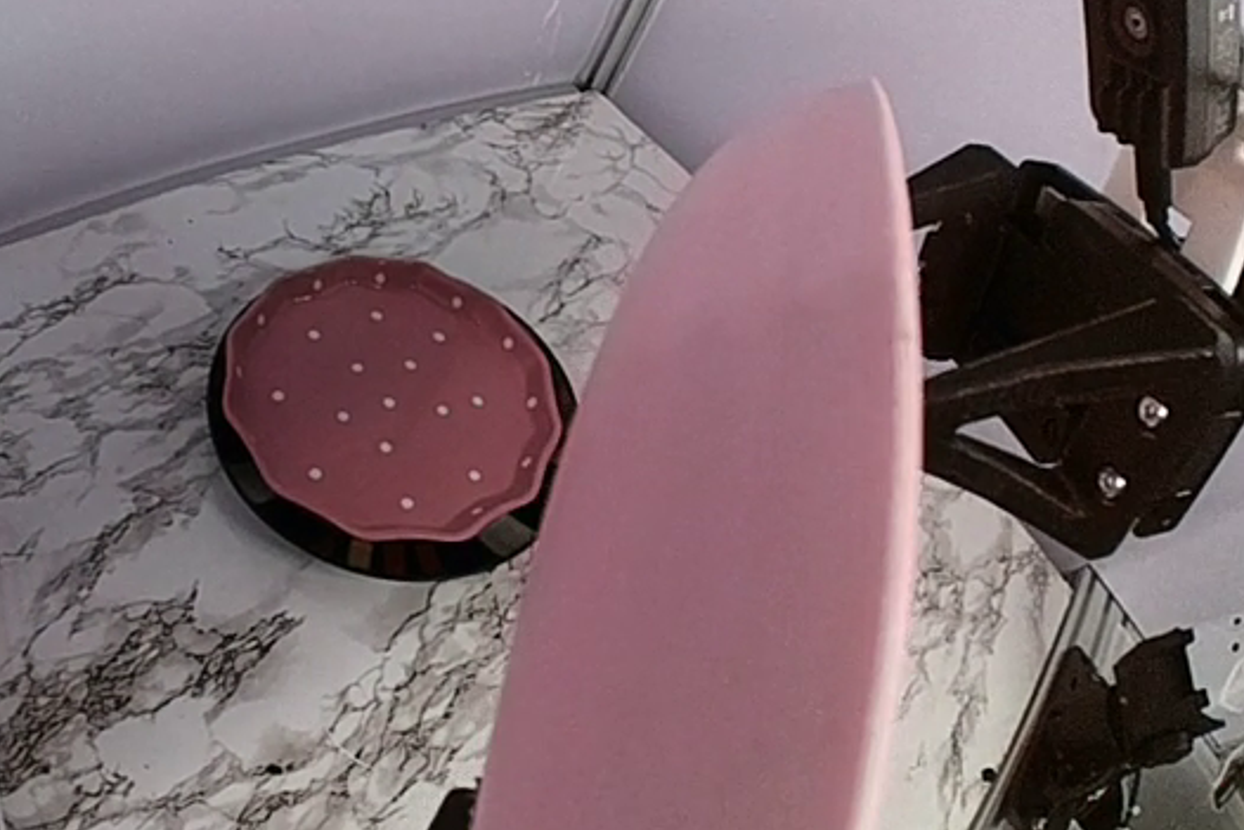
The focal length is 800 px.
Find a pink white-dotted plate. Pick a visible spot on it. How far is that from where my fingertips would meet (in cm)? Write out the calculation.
Where the fingertips would meet: pixel (542, 821), depth ≈ 9.3 cm
Pink white-dotted plate: pixel (391, 400), depth ≈ 45.2 cm
Ahead = object depth - fingertip depth = 45.2 - 9.3 = 35.9 cm
Right of the fingertips ≈ -8.3 cm
Down from the fingertips ≈ -5.6 cm
Total distance = √(ahead² + right² + down²) = √(35.9² + (-8.3)² + (-5.6)²) = 37.3 cm
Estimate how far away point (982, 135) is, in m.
0.586
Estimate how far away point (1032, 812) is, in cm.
45.6
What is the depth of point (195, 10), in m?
0.450
